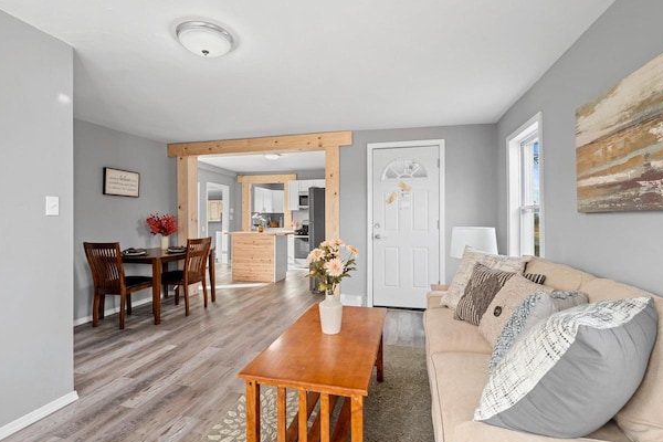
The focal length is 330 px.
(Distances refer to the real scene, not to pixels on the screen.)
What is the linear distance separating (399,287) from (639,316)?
3220 mm

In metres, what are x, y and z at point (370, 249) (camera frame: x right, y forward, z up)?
(0.50, 4.26, -0.36)

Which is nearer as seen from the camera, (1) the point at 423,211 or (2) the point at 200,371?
(2) the point at 200,371

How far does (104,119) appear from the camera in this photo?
12.0 ft

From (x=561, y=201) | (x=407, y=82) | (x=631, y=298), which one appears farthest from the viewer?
(x=407, y=82)

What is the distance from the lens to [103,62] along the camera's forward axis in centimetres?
230

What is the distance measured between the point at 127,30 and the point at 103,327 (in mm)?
2969

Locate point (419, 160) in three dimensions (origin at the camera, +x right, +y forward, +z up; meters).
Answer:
(1.10, 4.13, 0.76)

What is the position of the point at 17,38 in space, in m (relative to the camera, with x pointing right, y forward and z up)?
(-1.75, 1.76, 1.02)

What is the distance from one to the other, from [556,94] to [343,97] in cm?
167

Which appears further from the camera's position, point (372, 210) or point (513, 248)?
point (372, 210)

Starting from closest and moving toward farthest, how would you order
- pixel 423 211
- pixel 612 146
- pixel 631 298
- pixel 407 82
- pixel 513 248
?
pixel 631 298
pixel 612 146
pixel 407 82
pixel 513 248
pixel 423 211

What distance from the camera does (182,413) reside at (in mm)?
1937

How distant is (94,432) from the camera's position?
1764 mm

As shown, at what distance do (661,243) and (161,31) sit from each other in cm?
275

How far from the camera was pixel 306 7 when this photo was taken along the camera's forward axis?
173cm

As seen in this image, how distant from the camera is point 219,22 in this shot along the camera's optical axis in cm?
184

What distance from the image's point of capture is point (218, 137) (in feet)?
15.0

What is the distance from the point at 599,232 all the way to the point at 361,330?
145cm

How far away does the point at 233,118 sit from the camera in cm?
371

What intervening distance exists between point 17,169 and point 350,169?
326 centimetres

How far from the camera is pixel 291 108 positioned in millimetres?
3383

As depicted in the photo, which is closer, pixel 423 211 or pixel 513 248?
pixel 513 248
